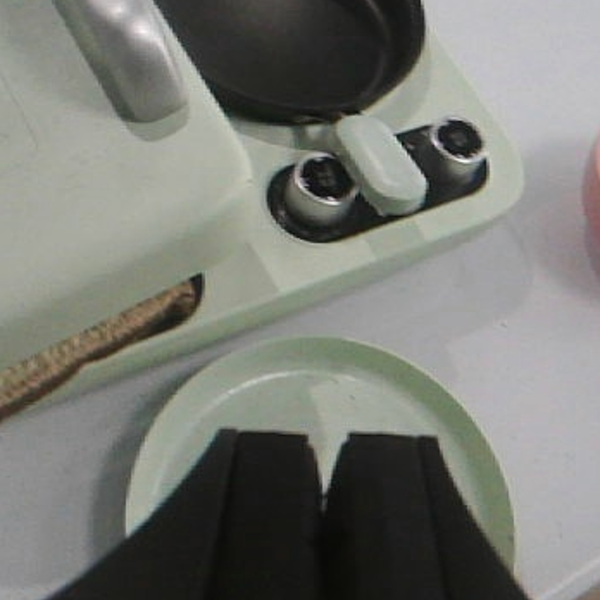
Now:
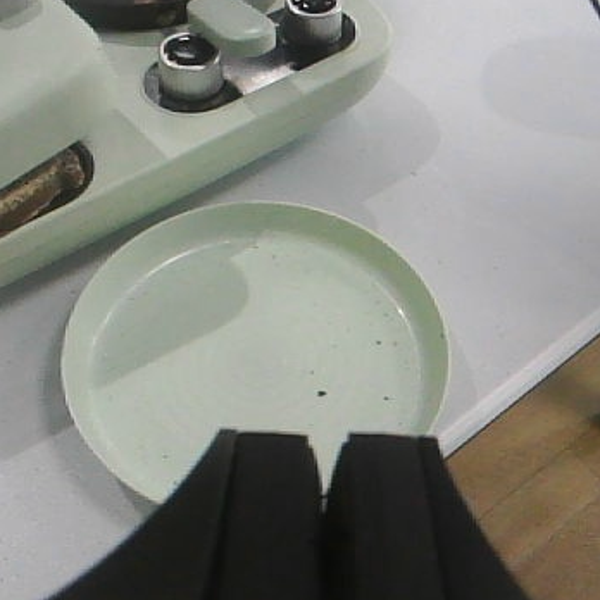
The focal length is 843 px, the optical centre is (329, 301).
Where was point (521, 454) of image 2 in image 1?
hidden
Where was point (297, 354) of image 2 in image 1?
hidden
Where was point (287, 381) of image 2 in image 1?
hidden
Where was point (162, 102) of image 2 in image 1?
[283, 221]
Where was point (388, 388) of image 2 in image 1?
hidden
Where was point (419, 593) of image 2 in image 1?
on the gripper
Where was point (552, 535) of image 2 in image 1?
hidden
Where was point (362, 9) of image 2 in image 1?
[497, 146]
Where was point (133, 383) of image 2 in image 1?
hidden
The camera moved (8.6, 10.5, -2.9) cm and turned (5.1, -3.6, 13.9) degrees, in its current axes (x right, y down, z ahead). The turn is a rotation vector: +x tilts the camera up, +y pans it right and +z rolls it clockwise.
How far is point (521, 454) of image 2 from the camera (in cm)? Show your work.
Same point in image 1: hidden, so can't triangulate
Estimated depth ≈ 127.5 cm
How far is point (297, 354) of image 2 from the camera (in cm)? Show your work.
Same point in image 1: hidden, so can't triangulate
Estimated depth ≈ 42.3 cm
